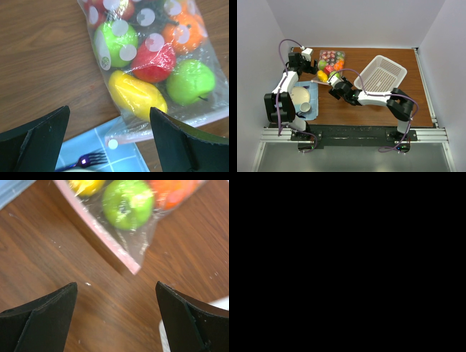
In three-dimensional space, how far apart are the red fruit seen at (x=154, y=66) and the purple fork seen at (x=84, y=161) (metres)? A rough figure will do. -> 0.22
Which lies at a shorter distance from the camera: the red fruit seen at (x=154, y=66) or the purple fork seen at (x=84, y=161)? -> red fruit
In the actual world, the orange seen at (x=183, y=30) is how far from the green apple seen at (x=189, y=80) (metres)? A rough figure will do. -> 0.07
Does the spot at pixel (x=59, y=93) lie farther from the camera than the spot at pixel (x=198, y=26)? Yes or no? -> yes
Which is further off, the orange seen at (x=183, y=30) or the spot at pixel (x=9, y=145)? -> orange seen at (x=183, y=30)
What's the z-distance of the spot at pixel (x=176, y=13) from the camera (metres)? A rough figure will do. -> 0.19
I want the depth gap: how far behind the spot at pixel (x=191, y=44) is the spot at pixel (x=43, y=84) (metres)? A rough figure will do. -> 0.08
How far from the camera would you say the green apple seen at (x=189, y=80) is (metres)? A rough figure will do. -> 0.21
